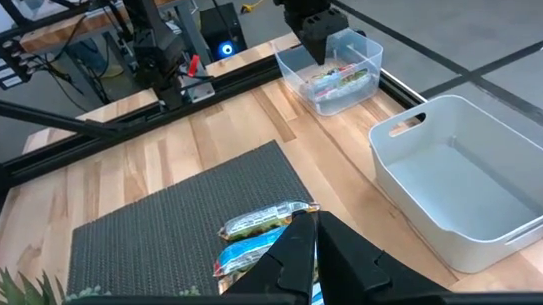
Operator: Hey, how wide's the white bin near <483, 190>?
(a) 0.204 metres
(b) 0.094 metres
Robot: (a) 0.204 metres
